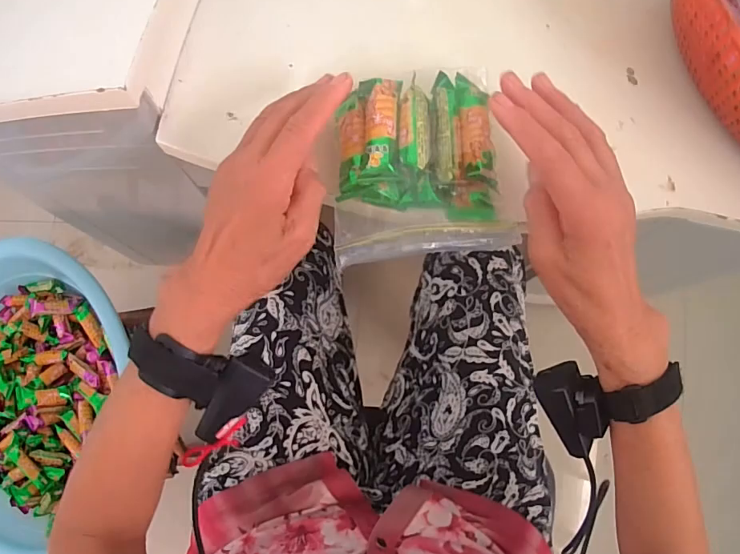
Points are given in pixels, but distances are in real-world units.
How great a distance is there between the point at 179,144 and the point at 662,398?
1.307ft

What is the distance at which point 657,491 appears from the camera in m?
0.280

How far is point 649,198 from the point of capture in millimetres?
367

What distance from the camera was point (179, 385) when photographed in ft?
0.980

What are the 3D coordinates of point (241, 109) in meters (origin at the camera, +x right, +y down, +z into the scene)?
(-0.102, -0.132, 0.365)

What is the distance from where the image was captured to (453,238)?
30.4cm

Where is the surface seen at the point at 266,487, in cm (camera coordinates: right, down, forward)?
(-10.1, 19.7, 43.0)

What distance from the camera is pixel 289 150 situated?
284 mm

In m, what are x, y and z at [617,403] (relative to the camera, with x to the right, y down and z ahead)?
(0.163, 0.082, 0.289)

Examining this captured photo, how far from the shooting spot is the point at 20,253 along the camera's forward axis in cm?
56.4

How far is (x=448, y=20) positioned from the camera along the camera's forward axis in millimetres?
396

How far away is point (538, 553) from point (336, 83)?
1.515ft

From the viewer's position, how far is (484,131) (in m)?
0.329

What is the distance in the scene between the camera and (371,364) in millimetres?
1009

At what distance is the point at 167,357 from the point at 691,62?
0.503 meters
